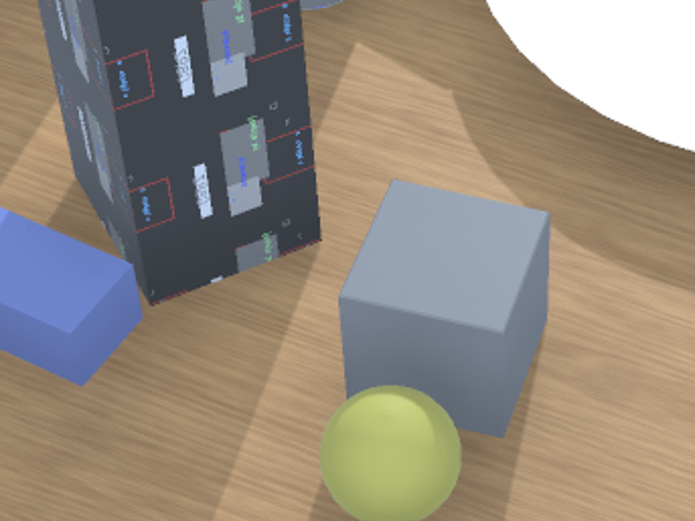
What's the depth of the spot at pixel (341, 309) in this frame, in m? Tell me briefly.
It's roughly 0.639 metres from the lens.
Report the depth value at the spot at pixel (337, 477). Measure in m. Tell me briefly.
Roughly 0.618 metres.
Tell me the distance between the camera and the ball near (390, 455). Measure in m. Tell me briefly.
0.610 metres or so.
